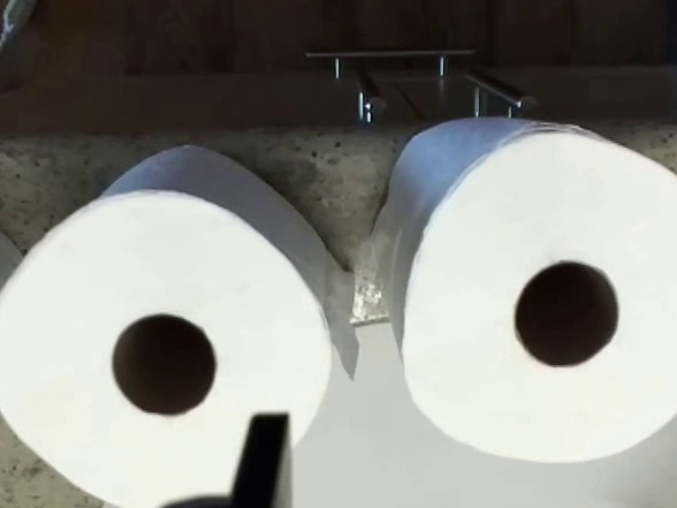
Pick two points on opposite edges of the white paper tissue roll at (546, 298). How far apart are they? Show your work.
Physical size ≈ 13.5 cm
Opposite edges: (526, 458), (569, 127)
Apparent size = √((569 − 526)² + (458 − 127)²) = 334 px
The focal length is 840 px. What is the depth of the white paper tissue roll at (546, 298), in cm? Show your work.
Depth = focal length × physical size / apparent size = 840 × 13.5 / 334 = 34.0 cm
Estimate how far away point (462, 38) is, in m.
1.227
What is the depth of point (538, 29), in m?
1.225
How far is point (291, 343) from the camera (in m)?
0.327
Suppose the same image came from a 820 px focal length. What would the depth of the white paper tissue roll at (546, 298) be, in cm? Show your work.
Depth = focal length × physical size / apparent size = 820 × 13.5 / 334 = 33.1 cm
